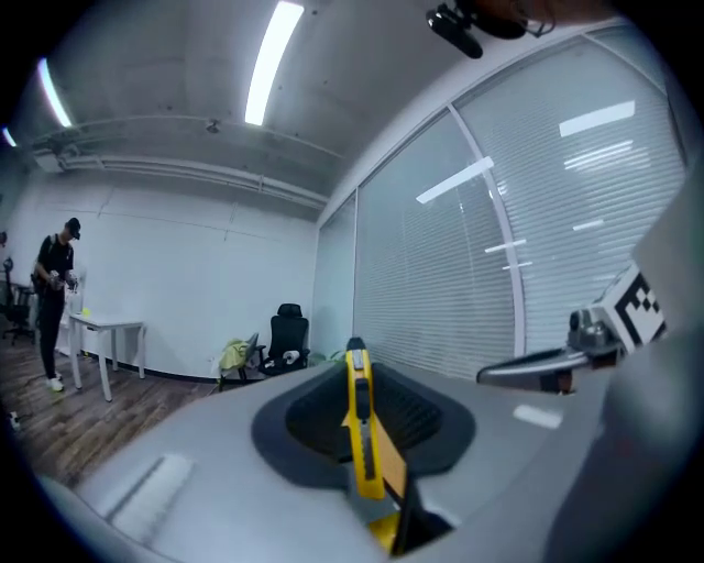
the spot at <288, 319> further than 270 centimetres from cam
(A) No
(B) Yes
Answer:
A
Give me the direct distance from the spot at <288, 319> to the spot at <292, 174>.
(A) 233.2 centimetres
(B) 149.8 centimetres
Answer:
A
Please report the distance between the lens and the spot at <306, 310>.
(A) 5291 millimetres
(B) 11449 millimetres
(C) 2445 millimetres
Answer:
C
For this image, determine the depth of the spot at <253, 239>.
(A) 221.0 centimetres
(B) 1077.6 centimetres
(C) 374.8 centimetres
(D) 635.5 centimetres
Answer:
A
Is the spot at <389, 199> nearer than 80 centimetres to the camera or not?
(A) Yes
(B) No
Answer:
B
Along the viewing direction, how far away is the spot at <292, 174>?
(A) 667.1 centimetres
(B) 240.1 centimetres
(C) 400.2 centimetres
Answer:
B
